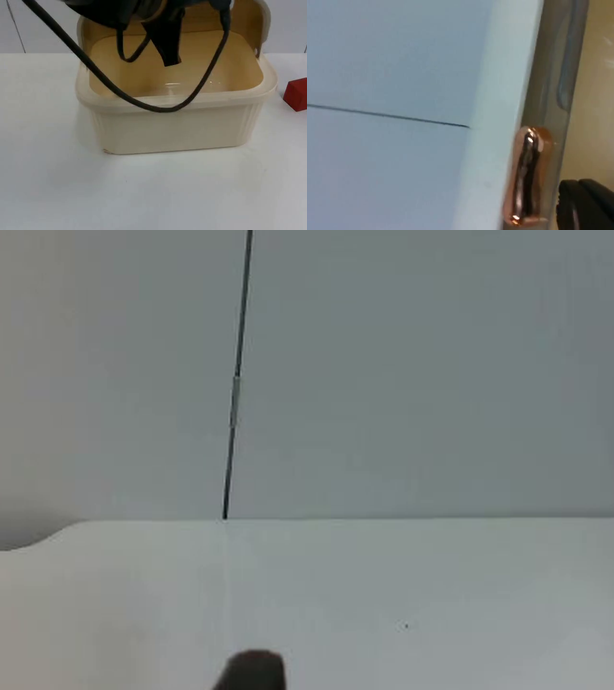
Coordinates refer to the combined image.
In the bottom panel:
The distance from the camera to the partition wall at (461,269) is 0.626 metres.
Between the surface at (604,254) and the surface at (494,465), the lens is nearest to the surface at (604,254).
A straight line from the surface at (604,254) to the surface at (285,247) would be 0.210 metres long.
